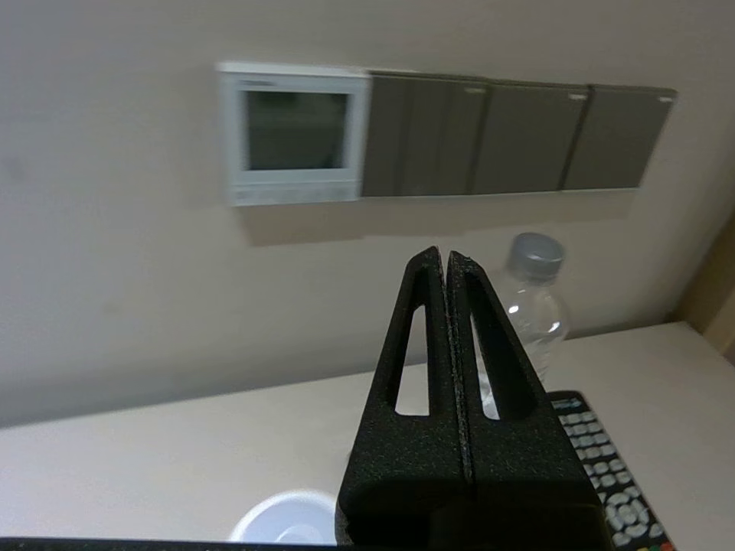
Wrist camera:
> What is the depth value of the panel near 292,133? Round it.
0.31 m
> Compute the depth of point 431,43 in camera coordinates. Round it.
0.31 m
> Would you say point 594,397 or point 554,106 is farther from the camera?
Point 594,397
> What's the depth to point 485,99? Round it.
0.33 m
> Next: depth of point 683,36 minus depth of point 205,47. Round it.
0.07 m
